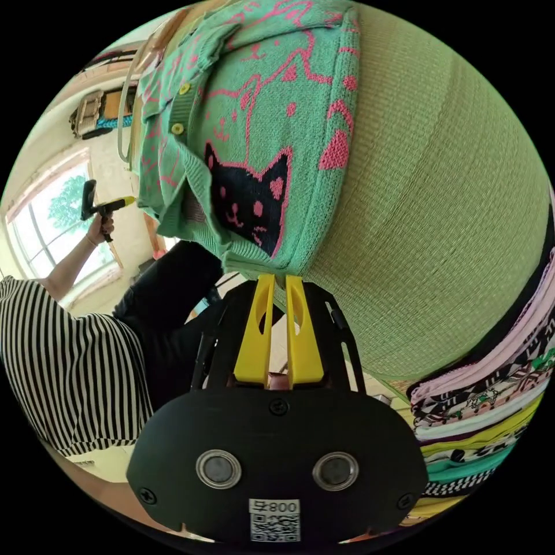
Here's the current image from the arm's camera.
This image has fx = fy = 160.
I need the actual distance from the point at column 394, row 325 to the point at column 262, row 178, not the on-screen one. 11.6 in
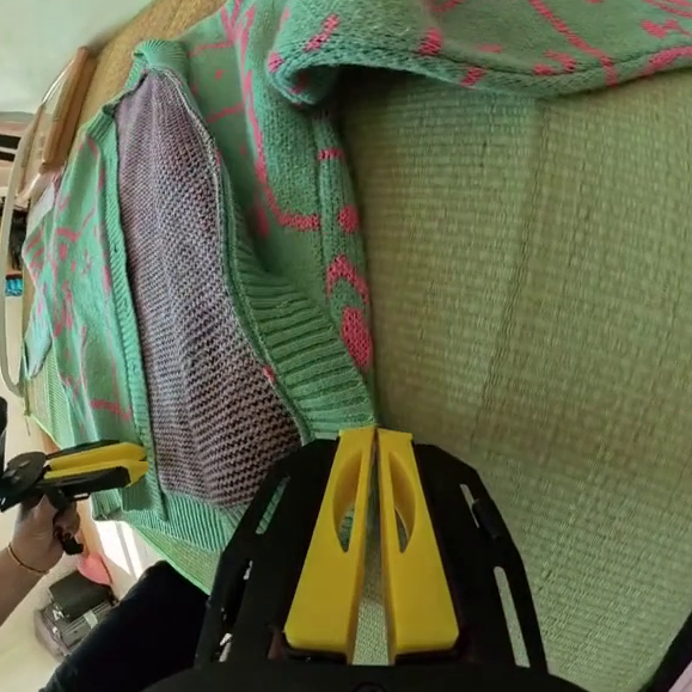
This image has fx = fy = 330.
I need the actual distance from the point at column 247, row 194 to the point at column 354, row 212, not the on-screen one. 2.6 in
